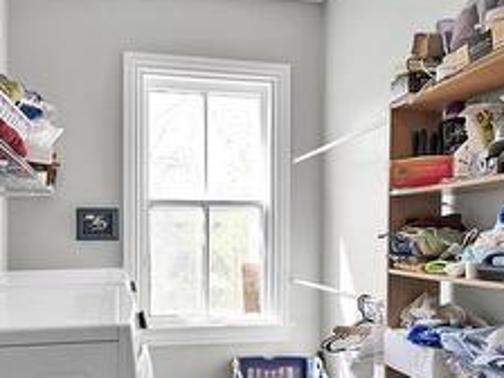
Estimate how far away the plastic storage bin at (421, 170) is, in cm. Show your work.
Endpoints: (389, 174), (453, 169)
True span ≈ 24.3 cm
Apparent span = √((453 − 389)² + (174 − 169)²) = 64 px
Focal length ≈ 490 px
Depth = focal length × true span / apparent span = 490 × 24.3 / 64 = 186.0 cm
